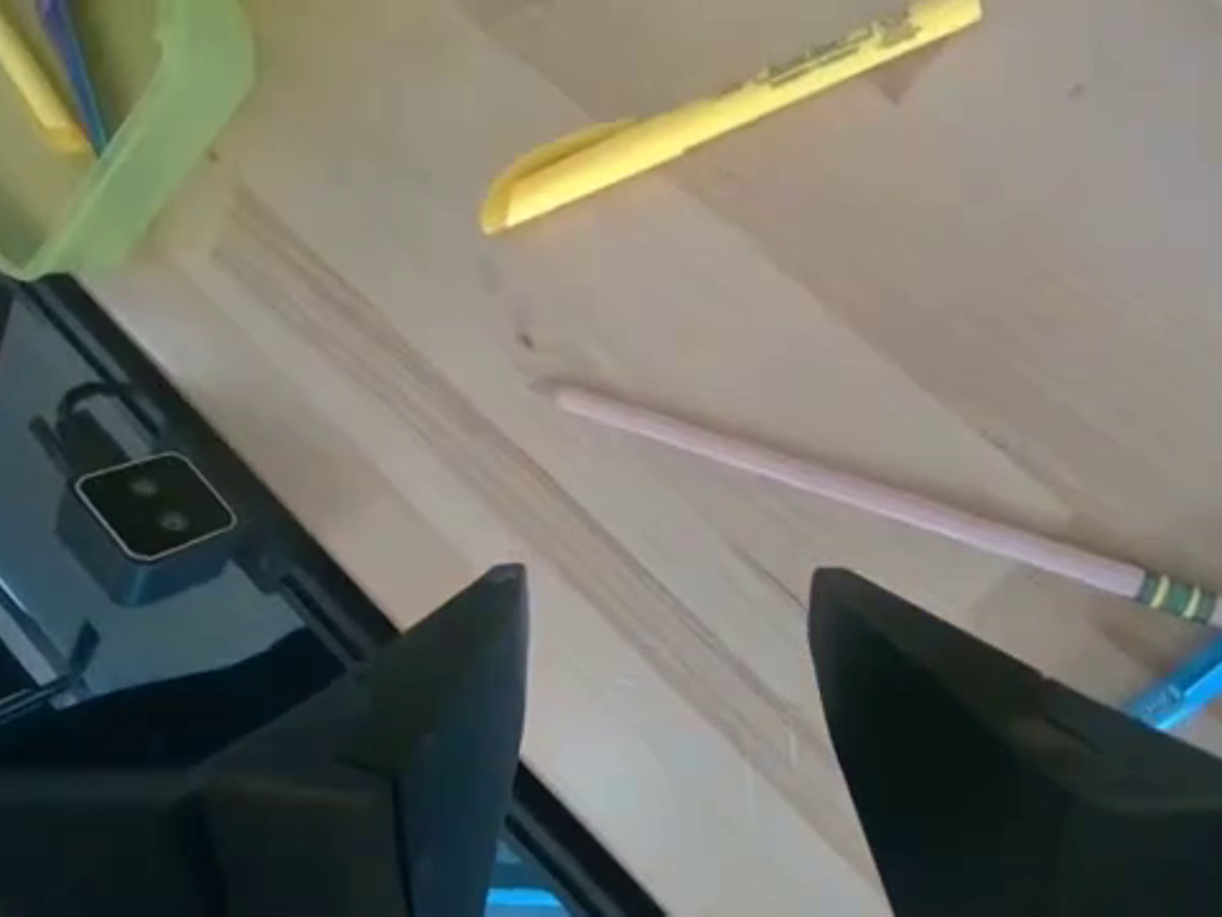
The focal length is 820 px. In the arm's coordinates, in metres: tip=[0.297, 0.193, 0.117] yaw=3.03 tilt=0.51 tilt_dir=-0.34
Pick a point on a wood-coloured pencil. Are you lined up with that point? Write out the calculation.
Wood-coloured pencil: at (877, 505)
Going straight down, the gripper lands at: (860, 425)
Offset right in the picture ≈ 0.005 m
Offset up in the picture ≈ -0.022 m
Picture right, in the arm's axes = (cos(yaw), sin(yaw)) = (cos(3.03), sin(3.03)) = (-0.994, 0.111)
Picture up, in the arm's axes = (-sin(yaw), cos(yaw)) = (-0.111, -0.994)
Move = offset right · picture right + offset up · picture up = 0.005 · (-0.994, 0.111) + (-0.022) · (-0.111, -0.994) = (-0.003, 0.022) m
New position = tip + move = (0.297, 0.193) + (-0.003, 0.022) = (0.294, 0.215) m
Length of the move = √((-0.003)² + 0.022²) = 0.022 m
Lined up (within 0.02 m)? 0.022 ≥ 0.02, so no
